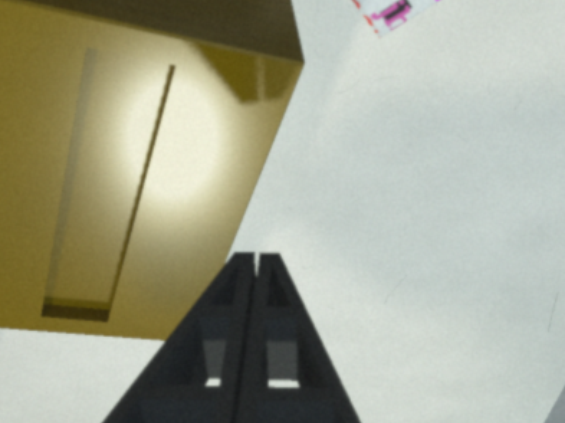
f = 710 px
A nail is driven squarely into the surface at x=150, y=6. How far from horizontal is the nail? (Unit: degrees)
0°.
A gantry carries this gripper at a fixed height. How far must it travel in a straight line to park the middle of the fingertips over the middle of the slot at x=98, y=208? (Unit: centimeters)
3.0cm.
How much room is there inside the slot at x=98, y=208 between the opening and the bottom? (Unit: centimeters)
0.4cm.
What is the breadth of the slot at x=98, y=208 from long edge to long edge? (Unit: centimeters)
1.4cm.
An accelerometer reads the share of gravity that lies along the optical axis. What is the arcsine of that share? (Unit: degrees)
43°.
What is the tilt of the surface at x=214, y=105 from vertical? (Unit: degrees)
90°.
